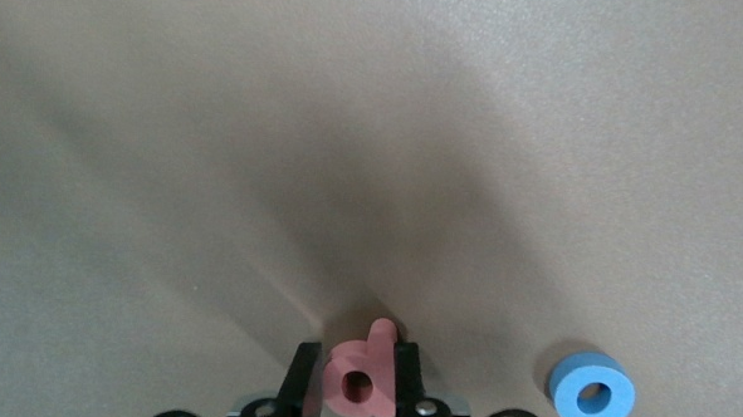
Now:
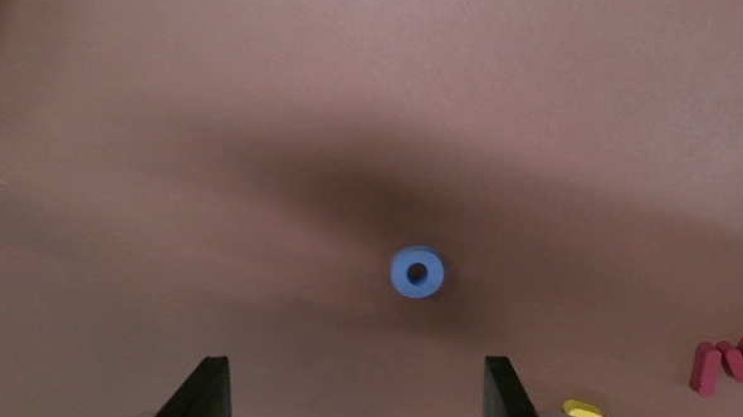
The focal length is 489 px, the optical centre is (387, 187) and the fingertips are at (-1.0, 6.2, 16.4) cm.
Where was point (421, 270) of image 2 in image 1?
[601, 392]
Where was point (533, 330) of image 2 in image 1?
out of view
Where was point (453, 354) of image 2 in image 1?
out of view
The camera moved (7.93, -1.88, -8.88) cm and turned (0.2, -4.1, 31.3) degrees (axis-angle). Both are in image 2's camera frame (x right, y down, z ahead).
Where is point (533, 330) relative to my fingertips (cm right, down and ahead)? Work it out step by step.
Same point in image 1: out of view, so can't triangulate
Depth by eye ~ 25.1 cm
Right of the camera = (x - centre x) * depth / focal length = (533 - 387) * 25.1 / 489 = 7.5 cm
Down from the camera = (y - centre y) * depth / focal length = (330 - 187) * 25.1 / 489 = 7.3 cm
From the fingertips = (right, down, depth) - fingertips = (7.5, 7.3, 25.1) - (-1.0, 6.2, 16.4) = (8.5, 1.1, 8.7) cm
Is that point where the fingertips would close? no
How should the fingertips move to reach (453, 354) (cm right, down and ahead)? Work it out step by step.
Same point in image 1: out of view, so can't triangulate
Depth by eye ~ 25.3 cm
Right of the camera = (x - centre x) * depth / focal length = (453 - 387) * 25.3 / 489 = 3.4 cm
Down from the camera = (y - centre y) * depth / focal length = (354 - 187) * 25.3 / 489 = 8.6 cm
From the fingertips = (right, down, depth) - fingertips = (3.4, 8.6, 25.3) - (-1.0, 6.2, 16.4) = (4.4, 2.4, 8.9) cm
Is that point where the fingertips would close? no
